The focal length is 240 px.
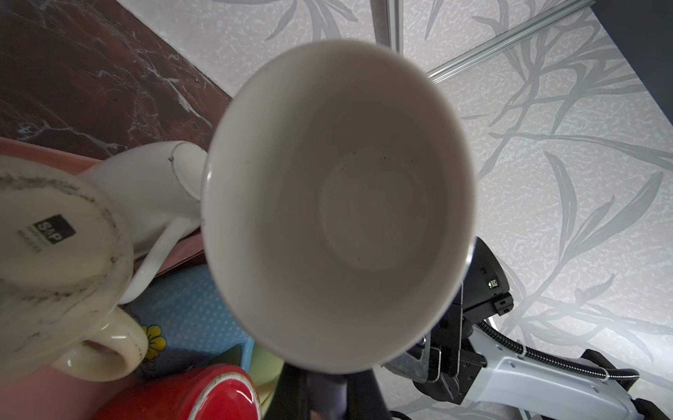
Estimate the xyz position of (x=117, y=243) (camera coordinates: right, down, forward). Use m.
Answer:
(-0.122, 0.018, 0.131)

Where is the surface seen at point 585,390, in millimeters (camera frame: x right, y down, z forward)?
(266, 181, 251)

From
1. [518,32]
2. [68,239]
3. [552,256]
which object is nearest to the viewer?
[68,239]

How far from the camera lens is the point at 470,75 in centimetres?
73.1

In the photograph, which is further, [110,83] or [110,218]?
[110,83]

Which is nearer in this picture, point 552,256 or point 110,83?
point 110,83

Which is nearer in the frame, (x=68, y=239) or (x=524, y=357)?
(x=68, y=239)

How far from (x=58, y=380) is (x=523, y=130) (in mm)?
942

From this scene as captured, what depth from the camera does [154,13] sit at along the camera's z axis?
369 millimetres

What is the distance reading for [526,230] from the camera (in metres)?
0.64

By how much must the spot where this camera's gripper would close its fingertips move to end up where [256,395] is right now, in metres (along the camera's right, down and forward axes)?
(-0.063, 0.091, 0.097)

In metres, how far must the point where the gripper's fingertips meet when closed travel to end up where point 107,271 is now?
0.12

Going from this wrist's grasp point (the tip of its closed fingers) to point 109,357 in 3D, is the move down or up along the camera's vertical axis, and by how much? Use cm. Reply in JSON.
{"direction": "down", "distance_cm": 4.3}

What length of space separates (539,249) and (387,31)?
650mm

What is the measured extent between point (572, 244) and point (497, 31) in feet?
1.93

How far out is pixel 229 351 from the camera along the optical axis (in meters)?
0.20

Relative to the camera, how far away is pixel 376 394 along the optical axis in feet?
0.20

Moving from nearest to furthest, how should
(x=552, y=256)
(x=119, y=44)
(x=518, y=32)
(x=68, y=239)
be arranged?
(x=68, y=239), (x=119, y=44), (x=552, y=256), (x=518, y=32)

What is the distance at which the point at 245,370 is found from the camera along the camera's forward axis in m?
0.20

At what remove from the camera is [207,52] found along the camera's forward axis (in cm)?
45.1

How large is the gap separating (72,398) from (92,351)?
30mm

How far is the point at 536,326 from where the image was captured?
0.61m

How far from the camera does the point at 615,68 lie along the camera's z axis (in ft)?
2.06

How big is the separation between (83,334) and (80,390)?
0.08 meters

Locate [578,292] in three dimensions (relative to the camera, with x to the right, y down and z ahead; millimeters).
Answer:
(617, 197, 596)

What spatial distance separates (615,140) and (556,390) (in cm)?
70.0

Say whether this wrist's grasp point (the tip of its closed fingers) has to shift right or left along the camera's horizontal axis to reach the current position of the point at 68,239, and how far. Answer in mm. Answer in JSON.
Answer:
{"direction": "left", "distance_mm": 127}
